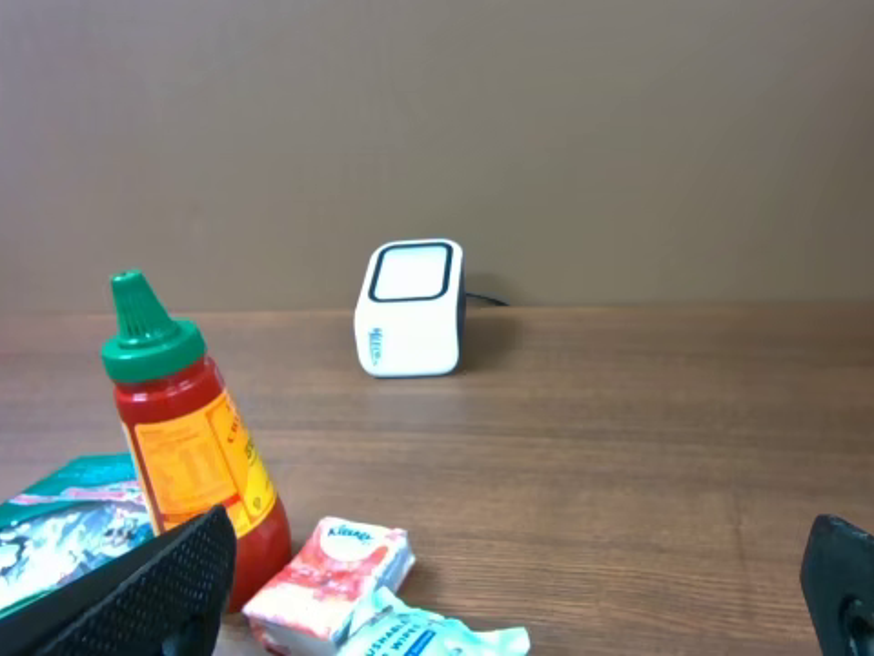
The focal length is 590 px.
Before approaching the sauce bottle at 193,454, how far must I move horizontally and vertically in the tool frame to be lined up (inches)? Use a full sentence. The in-plane displacement from the gripper axis to the sauce bottle at 193,454 amounts to 5.8 in left and 3.6 in down.
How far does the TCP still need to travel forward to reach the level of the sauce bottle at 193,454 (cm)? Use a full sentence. The axial distance from the jaws to the sauce bottle at 193,454 is 14.5 cm.
